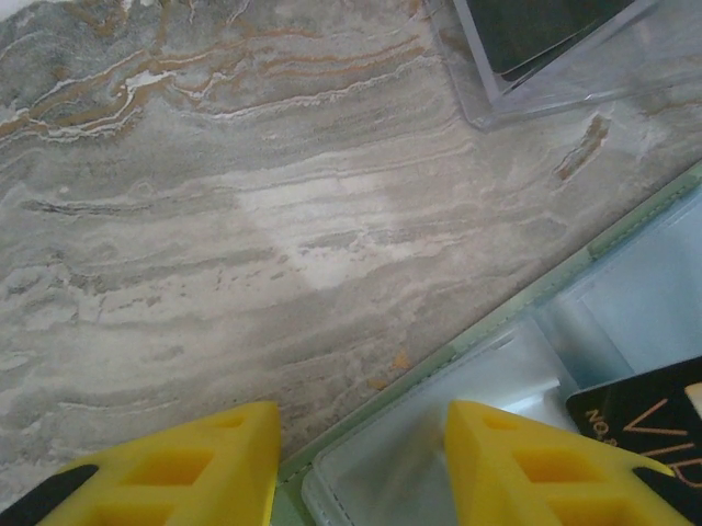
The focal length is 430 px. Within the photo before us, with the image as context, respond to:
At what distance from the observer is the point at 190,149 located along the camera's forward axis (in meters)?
0.102

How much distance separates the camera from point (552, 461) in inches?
2.74

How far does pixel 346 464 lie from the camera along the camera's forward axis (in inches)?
3.83

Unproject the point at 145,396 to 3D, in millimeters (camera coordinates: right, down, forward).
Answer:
(-46, 29, 93)

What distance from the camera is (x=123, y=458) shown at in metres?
0.066

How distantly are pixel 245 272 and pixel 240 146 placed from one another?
0.031m

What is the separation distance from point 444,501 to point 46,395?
91 mm

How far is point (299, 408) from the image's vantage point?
9.8 cm

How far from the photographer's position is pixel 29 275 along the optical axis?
0.306 ft

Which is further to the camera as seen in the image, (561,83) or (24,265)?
(561,83)

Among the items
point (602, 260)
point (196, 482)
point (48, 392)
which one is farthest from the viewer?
point (602, 260)

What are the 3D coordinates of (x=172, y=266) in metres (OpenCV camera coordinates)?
(-0.042, 0.001, 0.098)

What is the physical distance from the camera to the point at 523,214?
0.370 ft

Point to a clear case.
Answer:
(488,104)

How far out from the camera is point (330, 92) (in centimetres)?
11.0

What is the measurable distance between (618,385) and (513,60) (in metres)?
0.079

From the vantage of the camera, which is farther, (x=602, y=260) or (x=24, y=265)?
(x=602, y=260)

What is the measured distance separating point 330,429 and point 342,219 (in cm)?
4.9
